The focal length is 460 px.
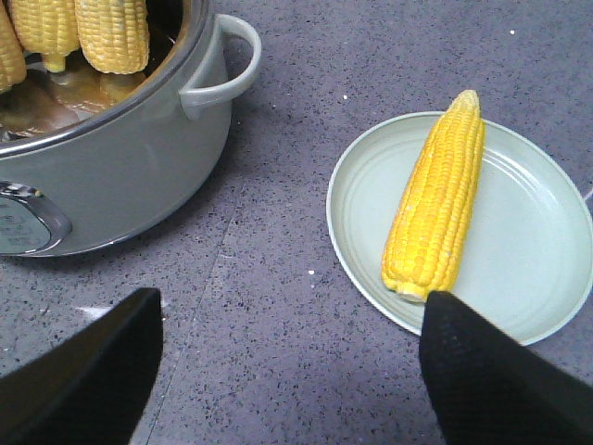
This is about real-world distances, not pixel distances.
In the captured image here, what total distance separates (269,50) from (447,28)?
19.4cm

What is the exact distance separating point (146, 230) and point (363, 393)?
20.0cm

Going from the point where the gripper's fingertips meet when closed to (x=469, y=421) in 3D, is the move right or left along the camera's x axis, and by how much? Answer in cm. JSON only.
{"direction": "right", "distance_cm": 3.4}

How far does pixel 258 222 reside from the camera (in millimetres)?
368

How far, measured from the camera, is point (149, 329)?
0.105 metres

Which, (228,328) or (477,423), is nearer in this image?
(477,423)

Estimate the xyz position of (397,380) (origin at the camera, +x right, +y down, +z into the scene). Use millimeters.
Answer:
(67, 117, 312)

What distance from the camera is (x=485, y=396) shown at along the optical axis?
0.283ft

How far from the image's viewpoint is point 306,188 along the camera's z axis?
385mm

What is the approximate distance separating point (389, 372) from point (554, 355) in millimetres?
117

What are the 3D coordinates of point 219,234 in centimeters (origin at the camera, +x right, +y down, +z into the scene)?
(-6.1, 2.1, 36.1)

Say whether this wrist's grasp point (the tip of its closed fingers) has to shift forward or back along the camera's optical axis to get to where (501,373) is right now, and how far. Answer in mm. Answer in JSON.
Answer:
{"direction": "back", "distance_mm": 40}

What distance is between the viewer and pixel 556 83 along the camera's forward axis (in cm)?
45.8

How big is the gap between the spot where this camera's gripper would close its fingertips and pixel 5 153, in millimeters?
192

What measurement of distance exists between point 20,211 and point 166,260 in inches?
4.47

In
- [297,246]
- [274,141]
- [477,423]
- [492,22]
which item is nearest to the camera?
[477,423]

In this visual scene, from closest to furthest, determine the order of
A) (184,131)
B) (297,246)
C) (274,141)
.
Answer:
(184,131) < (297,246) < (274,141)

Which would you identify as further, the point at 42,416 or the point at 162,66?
the point at 162,66

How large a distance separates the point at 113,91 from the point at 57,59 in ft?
0.142

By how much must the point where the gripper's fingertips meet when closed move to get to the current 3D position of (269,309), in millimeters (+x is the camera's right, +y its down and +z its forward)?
(-21, 43, 212)

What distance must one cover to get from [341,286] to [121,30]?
242 millimetres

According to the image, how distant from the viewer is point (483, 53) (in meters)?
0.476

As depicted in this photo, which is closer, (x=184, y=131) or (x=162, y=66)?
(x=162, y=66)

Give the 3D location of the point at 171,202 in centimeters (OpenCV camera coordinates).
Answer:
(-8.9, -0.4, 32.5)

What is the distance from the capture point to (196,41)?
0.274 m

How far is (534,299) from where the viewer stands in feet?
1.084

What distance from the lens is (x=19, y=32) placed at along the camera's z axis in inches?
12.86
